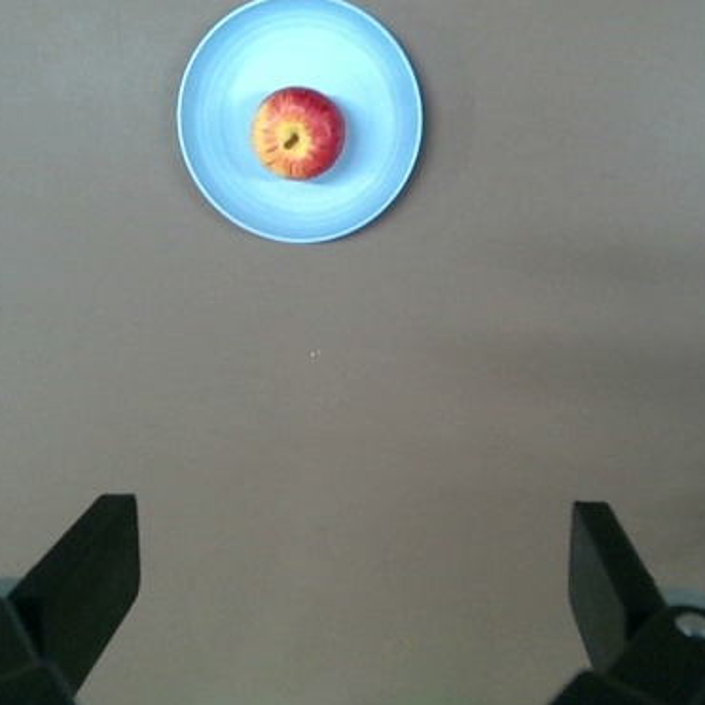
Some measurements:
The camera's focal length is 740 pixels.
Aligning the TCP with the small red-and-yellow apple requires a shift to the left.
Looking through the camera, the small red-and-yellow apple is about 554 millimeters away.
To point right at the small red-and-yellow apple, the image-frame shift for the gripper is up.
